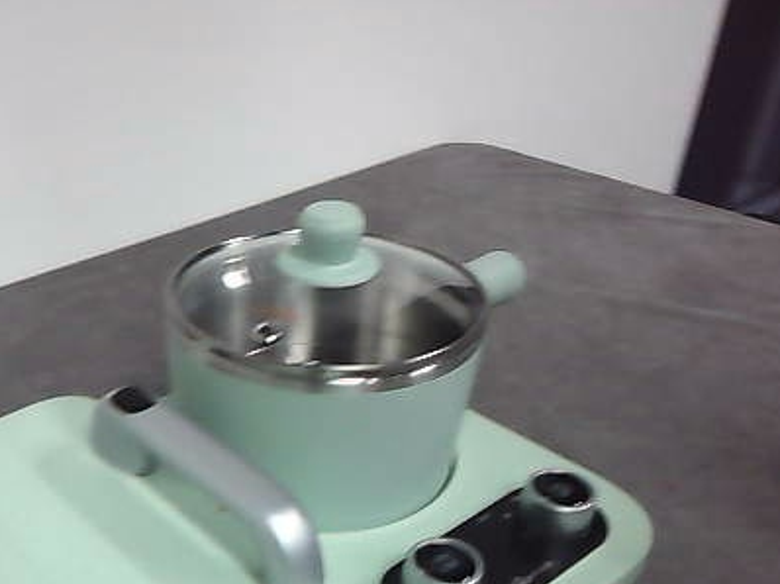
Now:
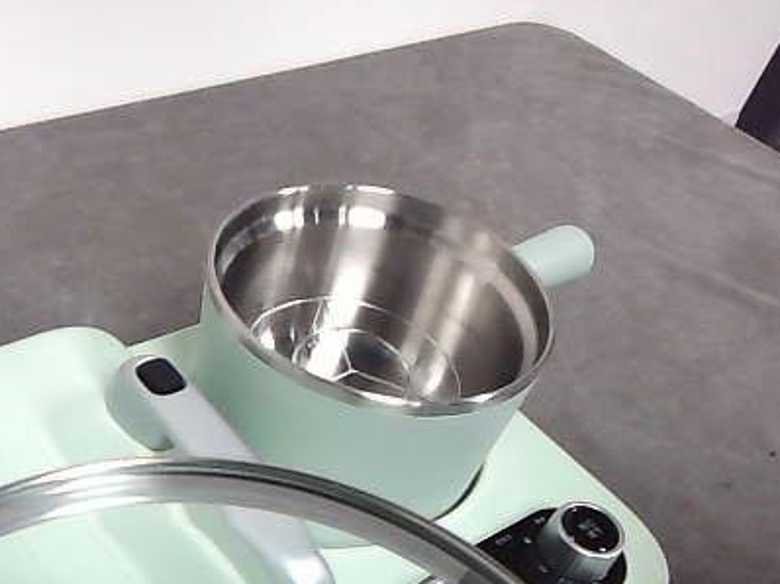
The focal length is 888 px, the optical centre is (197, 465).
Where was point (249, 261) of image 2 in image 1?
[204, 313]
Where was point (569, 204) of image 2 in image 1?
hidden
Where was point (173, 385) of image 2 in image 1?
[145, 403]
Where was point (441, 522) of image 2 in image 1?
[424, 511]
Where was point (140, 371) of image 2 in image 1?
[113, 400]
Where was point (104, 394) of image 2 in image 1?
[88, 440]
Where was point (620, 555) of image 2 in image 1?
[597, 508]
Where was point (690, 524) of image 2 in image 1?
[680, 503]
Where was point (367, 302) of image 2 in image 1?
[319, 342]
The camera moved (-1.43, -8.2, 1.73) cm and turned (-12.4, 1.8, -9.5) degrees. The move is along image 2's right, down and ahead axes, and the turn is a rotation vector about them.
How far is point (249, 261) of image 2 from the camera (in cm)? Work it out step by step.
Match in image 1: (204, 313)
Lens distortion: small
Without the rotation = (204, 313) rotated by (12.4, -1.8, 9.5) degrees = (219, 106)
Shift in y = 106 − 261 = -155 px
Pixels from centre = 106 − 465 = -359 px
Depth = (focal length × move down − pixels from centre × move ahead) / shift = (888 × (-8.2) − (-359) × 1.73) / (-155) = (-7281.6 − (-621.07)) / (-155) = -6660.53 / (-155) = 43.0 cm
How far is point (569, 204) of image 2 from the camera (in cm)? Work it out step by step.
Match in image 1: hidden, so can't triangulate
Depth by eye ≈ 73.9 cm
